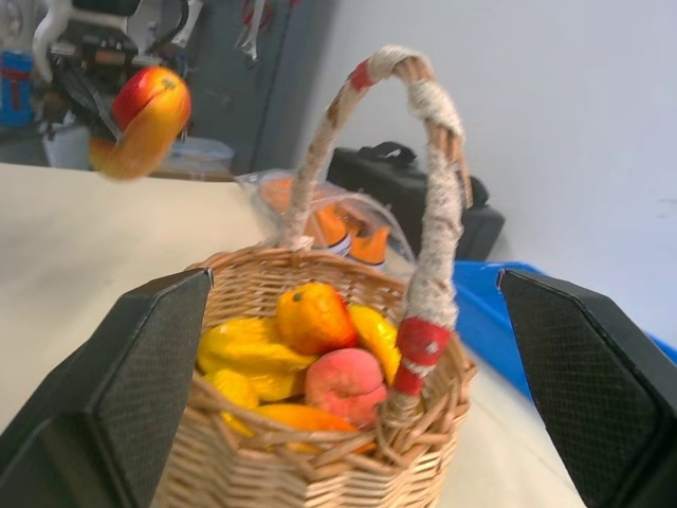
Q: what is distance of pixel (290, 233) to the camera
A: 33.3 cm
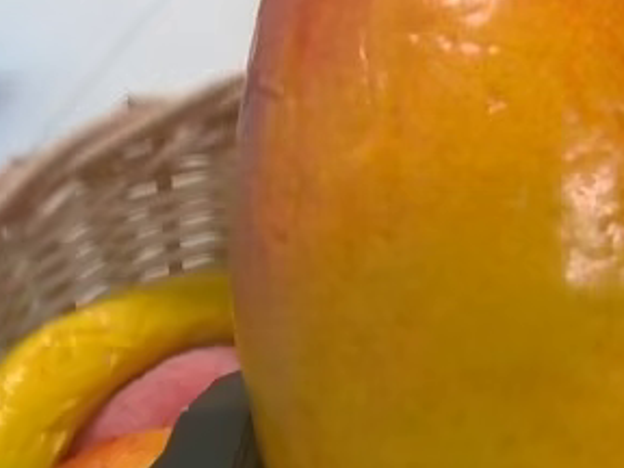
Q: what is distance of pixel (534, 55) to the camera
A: 6.1 cm
